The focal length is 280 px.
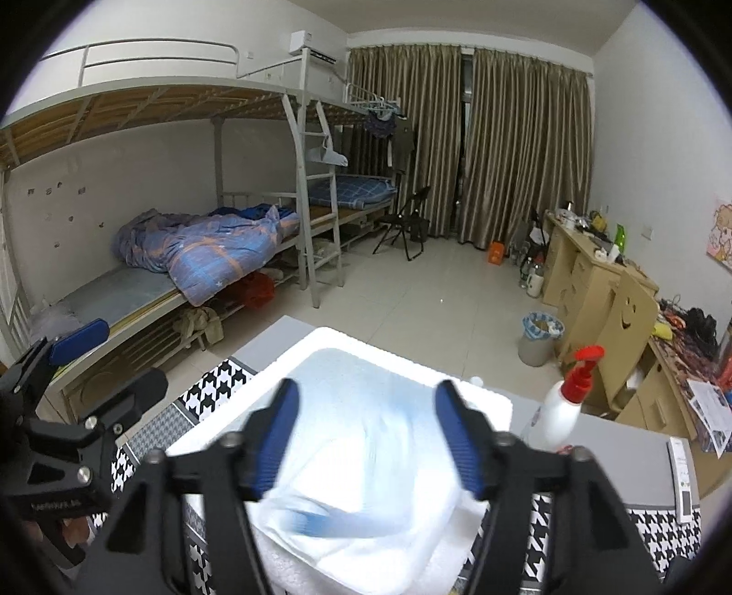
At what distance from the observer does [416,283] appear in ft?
7.86

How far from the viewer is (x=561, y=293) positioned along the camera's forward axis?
2.07 m

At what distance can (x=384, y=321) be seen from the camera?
1.90m

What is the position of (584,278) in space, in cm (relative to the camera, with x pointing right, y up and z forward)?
(133.1, 20.7, 132.0)

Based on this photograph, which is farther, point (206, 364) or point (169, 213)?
point (169, 213)

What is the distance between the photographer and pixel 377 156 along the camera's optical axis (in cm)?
340.8

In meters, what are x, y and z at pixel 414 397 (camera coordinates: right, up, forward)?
(0.036, -0.065, 0.204)

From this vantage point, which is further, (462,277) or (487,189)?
(487,189)

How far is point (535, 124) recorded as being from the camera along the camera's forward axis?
2.34m

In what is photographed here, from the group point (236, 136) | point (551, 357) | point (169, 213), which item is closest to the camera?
point (551, 357)

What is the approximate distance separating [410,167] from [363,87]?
1.39m

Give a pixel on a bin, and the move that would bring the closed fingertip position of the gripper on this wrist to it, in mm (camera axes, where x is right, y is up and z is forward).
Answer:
(541, 336), offset (1011, -105, 1261)

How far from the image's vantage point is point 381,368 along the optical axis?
0.694 ft

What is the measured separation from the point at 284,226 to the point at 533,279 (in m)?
2.21

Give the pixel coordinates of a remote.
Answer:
(684, 476)

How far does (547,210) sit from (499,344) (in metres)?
2.24

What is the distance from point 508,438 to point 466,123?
3.90 m

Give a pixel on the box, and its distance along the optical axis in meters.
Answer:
(320, 347), 0.224 meters

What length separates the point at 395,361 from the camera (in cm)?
21.5

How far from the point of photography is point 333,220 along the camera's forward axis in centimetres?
204.4
